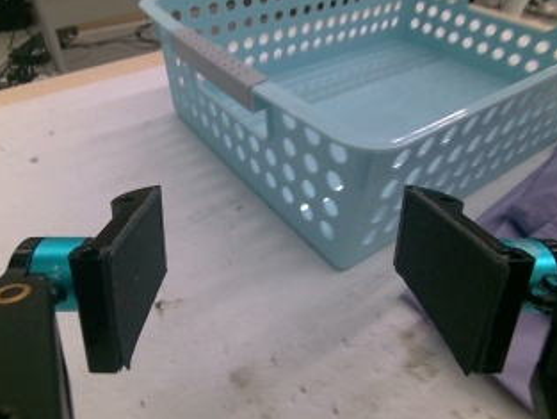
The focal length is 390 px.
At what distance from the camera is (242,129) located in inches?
8.32

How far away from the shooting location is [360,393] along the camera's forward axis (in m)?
0.156

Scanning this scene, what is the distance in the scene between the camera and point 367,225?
0.579 feet

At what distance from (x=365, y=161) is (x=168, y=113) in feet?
0.680

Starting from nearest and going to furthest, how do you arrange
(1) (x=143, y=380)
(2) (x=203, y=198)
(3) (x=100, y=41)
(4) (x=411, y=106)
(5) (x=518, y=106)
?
(1) (x=143, y=380) → (5) (x=518, y=106) → (2) (x=203, y=198) → (4) (x=411, y=106) → (3) (x=100, y=41)

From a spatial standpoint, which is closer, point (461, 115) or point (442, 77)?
point (461, 115)

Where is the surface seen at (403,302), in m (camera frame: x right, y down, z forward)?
(0.059, 0.044, 0.189)

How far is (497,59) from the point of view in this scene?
35.3 cm

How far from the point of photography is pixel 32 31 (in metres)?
1.913

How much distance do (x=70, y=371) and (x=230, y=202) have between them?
121 millimetres

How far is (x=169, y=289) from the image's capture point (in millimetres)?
184

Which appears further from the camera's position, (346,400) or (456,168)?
(456,168)

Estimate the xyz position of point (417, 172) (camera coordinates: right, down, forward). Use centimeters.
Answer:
(5.9, -1.6, 17.2)

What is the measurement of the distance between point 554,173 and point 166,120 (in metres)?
0.271

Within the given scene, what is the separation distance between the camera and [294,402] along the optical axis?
0.497ft

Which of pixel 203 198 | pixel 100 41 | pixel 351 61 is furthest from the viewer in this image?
pixel 100 41

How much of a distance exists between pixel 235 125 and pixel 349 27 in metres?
0.216

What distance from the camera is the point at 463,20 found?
1.223 feet

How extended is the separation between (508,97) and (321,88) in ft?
0.603

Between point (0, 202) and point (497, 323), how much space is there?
0.834ft

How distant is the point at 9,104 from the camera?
300 mm

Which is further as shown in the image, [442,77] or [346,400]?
[442,77]

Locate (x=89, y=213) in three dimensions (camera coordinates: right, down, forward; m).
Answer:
(-0.111, 0.002, 0.217)
